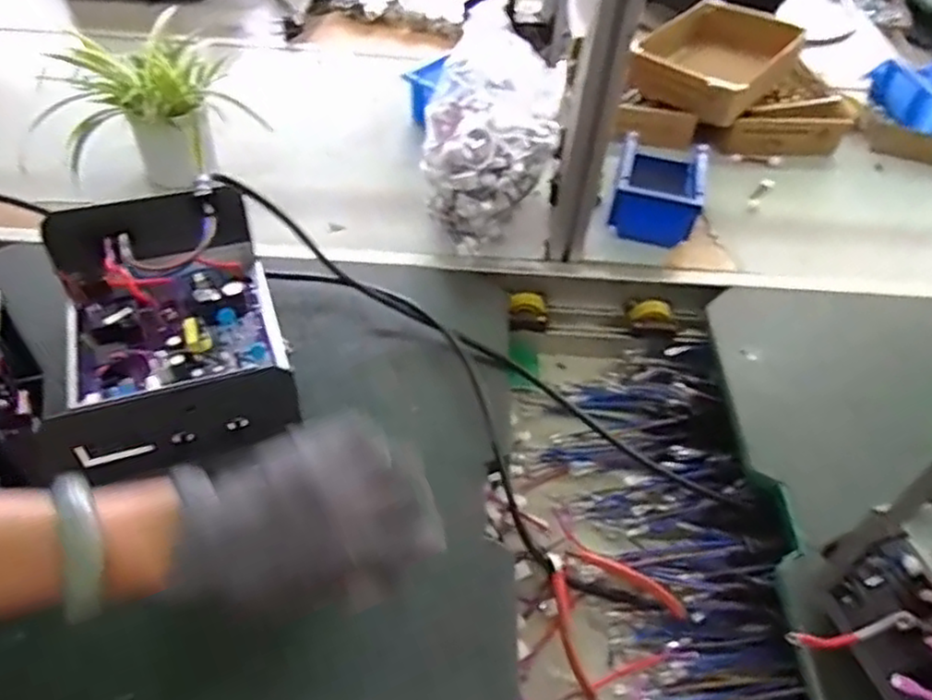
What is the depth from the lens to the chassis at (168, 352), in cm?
51.0
